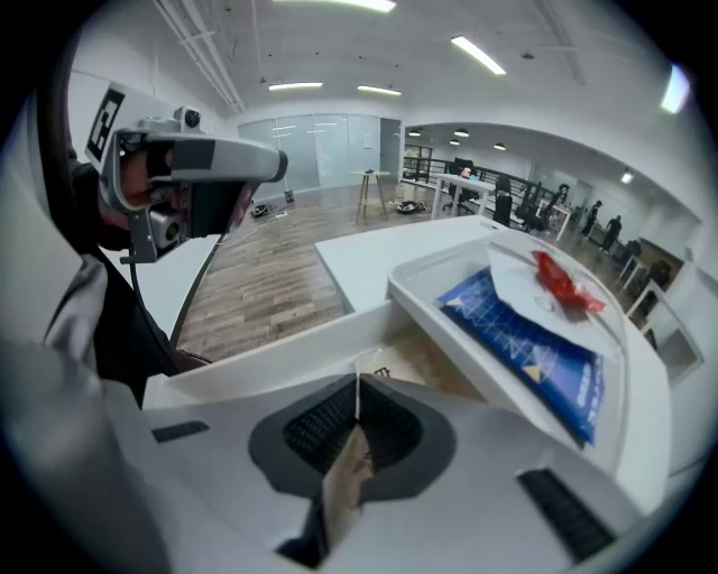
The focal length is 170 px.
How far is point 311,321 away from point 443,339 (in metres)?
1.159

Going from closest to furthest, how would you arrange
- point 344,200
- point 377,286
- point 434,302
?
point 434,302 < point 377,286 < point 344,200

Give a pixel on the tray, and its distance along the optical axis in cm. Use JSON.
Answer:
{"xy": [417, 284], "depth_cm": 11.3}

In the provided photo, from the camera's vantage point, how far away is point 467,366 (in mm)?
69

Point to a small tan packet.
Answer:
(350,465)

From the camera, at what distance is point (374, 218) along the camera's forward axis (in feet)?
8.511

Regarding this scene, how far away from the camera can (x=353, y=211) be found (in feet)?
9.448

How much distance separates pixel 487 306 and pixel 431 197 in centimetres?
450.7

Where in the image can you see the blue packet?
(527, 342)

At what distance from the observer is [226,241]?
224.8 centimetres

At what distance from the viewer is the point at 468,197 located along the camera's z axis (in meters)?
2.420

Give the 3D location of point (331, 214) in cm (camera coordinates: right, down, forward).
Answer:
(-53.5, -138.2, 277.7)

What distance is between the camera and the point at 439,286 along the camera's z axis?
0.363 ft

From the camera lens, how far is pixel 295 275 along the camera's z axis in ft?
5.044

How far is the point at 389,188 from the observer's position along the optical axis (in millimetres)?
4412

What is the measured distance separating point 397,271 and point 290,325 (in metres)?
1.160

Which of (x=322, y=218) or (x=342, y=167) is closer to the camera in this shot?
(x=322, y=218)

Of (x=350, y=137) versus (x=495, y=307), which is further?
(x=350, y=137)

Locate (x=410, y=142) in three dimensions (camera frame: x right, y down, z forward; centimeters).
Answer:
(160.2, -504.9, 444.8)

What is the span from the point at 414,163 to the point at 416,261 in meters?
6.674
